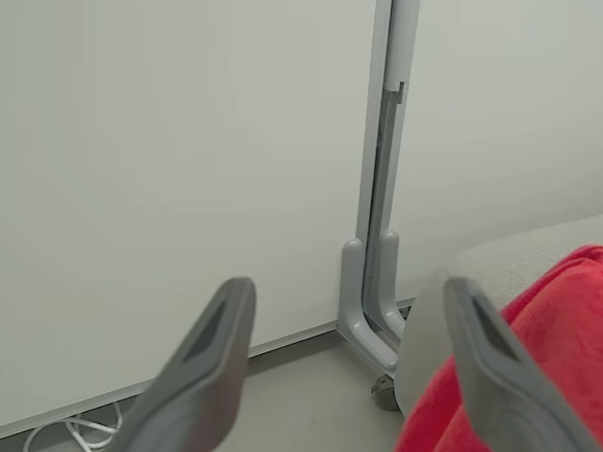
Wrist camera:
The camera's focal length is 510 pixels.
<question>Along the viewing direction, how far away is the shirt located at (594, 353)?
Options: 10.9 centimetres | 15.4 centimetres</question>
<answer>15.4 centimetres</answer>
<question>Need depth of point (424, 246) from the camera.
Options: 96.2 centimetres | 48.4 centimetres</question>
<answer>96.2 centimetres</answer>
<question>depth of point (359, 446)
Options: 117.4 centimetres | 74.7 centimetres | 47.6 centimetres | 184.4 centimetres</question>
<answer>74.7 centimetres</answer>
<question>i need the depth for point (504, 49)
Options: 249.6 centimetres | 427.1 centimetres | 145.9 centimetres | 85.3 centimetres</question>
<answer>85.3 centimetres</answer>
